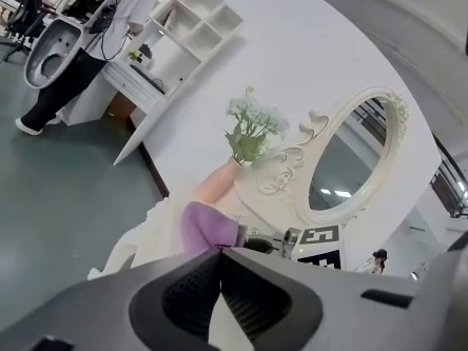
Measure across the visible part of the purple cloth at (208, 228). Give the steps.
Physical size ≈ 9.5 cm
Edges: (181, 228), (237, 228)
Apparent size = 237 - 181 = 56 px
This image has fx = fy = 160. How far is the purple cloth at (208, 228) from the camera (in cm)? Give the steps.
Distance = focal length × physical size / apparent size = 160 × 9.5 / 56 = 27.1 cm
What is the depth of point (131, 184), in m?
1.343
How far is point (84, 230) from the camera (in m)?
0.753
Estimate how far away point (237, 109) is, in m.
0.329
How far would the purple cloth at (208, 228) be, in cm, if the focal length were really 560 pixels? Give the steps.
Distance = focal length × physical size / apparent size = 560 × 9.5 / 56 = 95.0 cm
